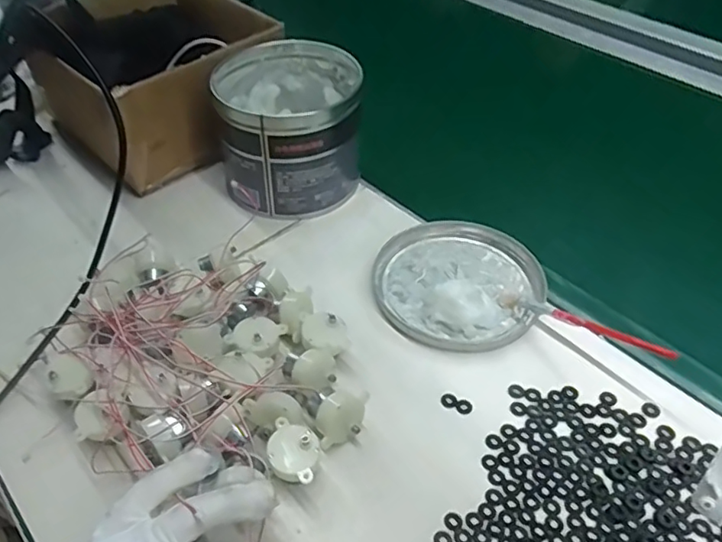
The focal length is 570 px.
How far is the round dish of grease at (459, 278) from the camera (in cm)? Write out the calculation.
Edge pixels: (371, 286), (546, 286)
Physical size parallel to the image plane ≈ 13.9 cm
Apparent size = 546 - 371 = 175 px
Distance = focal length * physical size / apparent size = 570 * 13.9 / 175 = 45.3 cm
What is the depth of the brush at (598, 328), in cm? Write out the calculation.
Edge pixels: (499, 296), (678, 354)
Physical size parallel to the image plane ≈ 13.2 cm
Apparent size = sqrt((678 - 499)^2 + (354 - 296)^2) = 188 px
Distance = focal length * physical size / apparent size = 570 * 13.2 / 188 = 40.0 cm
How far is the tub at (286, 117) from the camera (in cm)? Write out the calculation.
Edge pixels: (286, 38), (286, 218)
Physical size parallel to the image plane ≈ 16.5 cm
Apparent size = 218 - 38 = 180 px
Distance = focal length * physical size / apparent size = 570 * 16.5 / 180 = 52.2 cm
